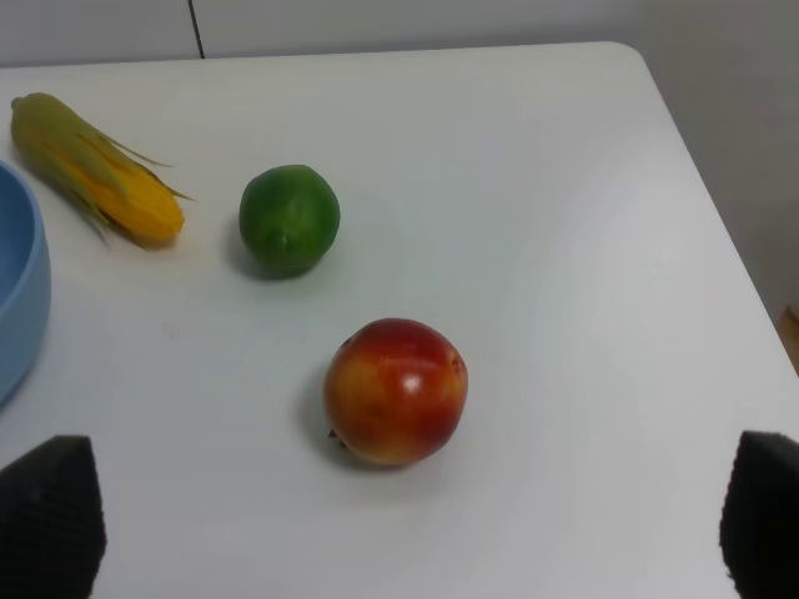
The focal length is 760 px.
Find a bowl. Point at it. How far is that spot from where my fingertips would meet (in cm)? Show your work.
Where the fingertips would meet: pixel (418, 489), depth ~ 12.0 cm
Bowl: pixel (26, 327), depth ~ 40.7 cm
Forward = object depth - fingertip depth = 40.7 - 12.0 = 28.7 cm
Right of the fingertips ~ -20.1 cm
Down from the fingertips ~ -1.5 cm
Distance = sqrt(forward**2 + right**2 + down**2) = sqrt(28.7**2 + (-20.1)**2 + (-1.5)**2) = 35.1 cm
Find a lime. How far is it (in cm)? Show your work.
Location: (290, 215)
Edges: (257, 176), (320, 259)
Apparent size = sqrt((320 - 257)**2 + (259 - 176)**2) = 104 px
Real size ~ 6.7 cm
Distance = focal length * real size / apparent size = 760 * 6.7 / 104 = 49.0 cm
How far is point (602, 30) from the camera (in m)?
0.72
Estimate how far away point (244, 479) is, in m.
0.43
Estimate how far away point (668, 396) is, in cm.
46.3
